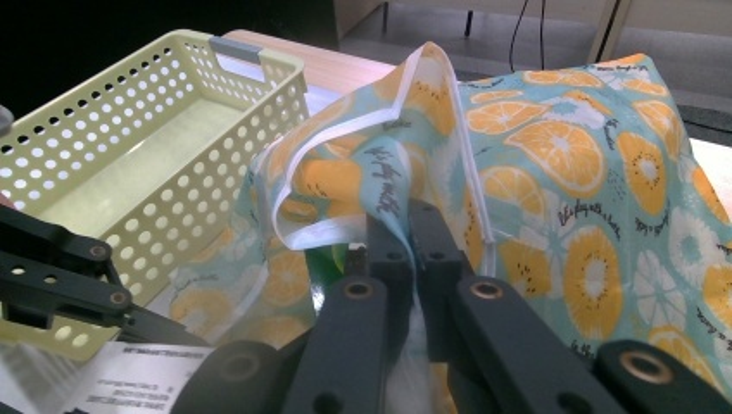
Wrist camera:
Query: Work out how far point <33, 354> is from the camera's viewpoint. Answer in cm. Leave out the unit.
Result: 27.8
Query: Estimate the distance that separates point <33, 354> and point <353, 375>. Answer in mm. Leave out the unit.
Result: 345
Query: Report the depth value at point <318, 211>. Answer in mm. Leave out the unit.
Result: 136
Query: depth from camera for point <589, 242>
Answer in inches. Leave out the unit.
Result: 6.4
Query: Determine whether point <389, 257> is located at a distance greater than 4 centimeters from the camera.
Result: Yes.
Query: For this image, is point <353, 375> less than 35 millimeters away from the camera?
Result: No.
